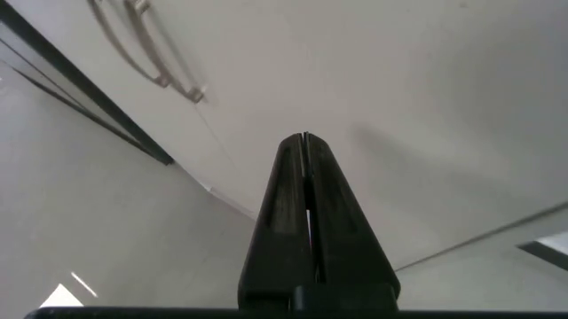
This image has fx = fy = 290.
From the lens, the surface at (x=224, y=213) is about 35 inches away.
